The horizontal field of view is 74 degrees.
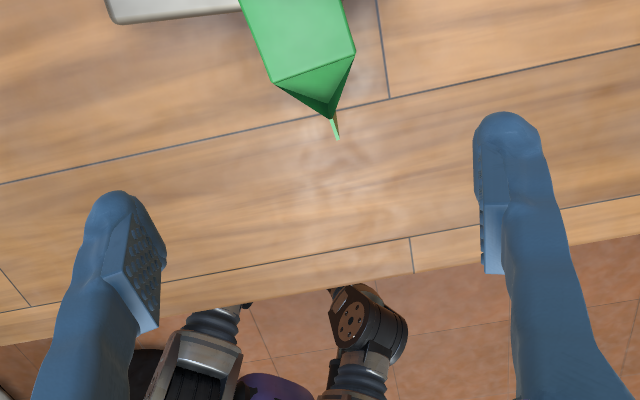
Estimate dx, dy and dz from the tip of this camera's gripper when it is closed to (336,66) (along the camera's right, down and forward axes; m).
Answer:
(0.013, -0.070, 0.097)

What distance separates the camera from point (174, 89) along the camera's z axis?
12.05 inches

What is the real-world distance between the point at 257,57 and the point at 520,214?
244 millimetres

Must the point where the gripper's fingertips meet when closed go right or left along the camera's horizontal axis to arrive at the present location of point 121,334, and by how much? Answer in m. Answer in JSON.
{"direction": "left", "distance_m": 0.043}

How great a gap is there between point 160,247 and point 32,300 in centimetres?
36.6

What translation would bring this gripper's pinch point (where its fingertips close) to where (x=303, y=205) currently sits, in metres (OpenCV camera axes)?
(-0.010, 0.008, 0.225)

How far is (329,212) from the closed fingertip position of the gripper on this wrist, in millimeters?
230

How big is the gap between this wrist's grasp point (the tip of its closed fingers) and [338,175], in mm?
211

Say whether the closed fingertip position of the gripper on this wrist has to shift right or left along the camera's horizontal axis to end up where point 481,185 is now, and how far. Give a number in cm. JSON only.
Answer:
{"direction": "right", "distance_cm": 4.3}

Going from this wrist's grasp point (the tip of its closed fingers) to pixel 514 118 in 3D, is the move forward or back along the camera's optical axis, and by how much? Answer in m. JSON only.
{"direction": "back", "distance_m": 0.023}

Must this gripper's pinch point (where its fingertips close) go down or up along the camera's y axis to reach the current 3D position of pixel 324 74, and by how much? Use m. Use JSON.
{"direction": "up", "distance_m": 0.066}

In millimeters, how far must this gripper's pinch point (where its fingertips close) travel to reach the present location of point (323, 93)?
128

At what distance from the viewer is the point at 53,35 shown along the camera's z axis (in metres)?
0.285

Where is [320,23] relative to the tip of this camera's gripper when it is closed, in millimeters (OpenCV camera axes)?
(4, -87, 83)

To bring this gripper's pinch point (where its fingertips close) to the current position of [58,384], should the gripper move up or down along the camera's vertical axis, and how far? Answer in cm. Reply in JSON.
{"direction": "down", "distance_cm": 3.7}

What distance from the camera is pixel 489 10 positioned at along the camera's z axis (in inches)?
11.08

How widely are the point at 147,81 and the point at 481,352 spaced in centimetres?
155.8

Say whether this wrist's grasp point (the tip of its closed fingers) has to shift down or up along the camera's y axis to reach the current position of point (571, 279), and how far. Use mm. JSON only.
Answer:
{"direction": "down", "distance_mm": 17}

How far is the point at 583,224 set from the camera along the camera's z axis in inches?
14.79

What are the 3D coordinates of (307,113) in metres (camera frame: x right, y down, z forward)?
(-0.009, -0.064, 0.317)
